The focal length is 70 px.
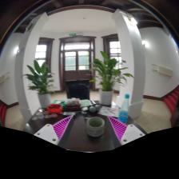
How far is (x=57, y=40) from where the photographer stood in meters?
2.762

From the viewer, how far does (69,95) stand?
1166 millimetres

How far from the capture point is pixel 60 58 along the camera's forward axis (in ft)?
10.231

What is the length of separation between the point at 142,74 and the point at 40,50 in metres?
4.305

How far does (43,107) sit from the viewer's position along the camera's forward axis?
64.7 centimetres

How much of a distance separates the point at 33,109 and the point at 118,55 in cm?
387.1

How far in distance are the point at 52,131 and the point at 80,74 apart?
3.924 m

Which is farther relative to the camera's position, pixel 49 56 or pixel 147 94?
pixel 49 56

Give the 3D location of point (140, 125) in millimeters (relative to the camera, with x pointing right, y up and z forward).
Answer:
(1064, -761, 1019)

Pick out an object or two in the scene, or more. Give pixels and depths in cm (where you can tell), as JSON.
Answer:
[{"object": "small green sign", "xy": [74, 34], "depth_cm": 276.6}, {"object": "dark wooden door", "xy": [78, 65], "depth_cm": 372.5}, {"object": "green cup", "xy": [95, 125], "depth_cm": 39.9}, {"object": "dark table", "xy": [80, 137], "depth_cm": 33.6}, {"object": "clear bottle", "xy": [124, 109]}]

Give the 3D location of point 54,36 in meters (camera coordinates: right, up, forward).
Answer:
(-1.972, 2.953, 2.632)

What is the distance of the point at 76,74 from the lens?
3844mm

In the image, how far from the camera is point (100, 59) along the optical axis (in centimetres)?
338.0

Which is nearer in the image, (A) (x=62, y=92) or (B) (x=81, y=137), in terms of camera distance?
(B) (x=81, y=137)

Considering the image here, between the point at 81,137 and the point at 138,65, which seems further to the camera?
the point at 138,65

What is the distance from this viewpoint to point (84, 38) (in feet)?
9.544

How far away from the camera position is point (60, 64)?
10.507ft

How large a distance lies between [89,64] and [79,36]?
5.638 feet
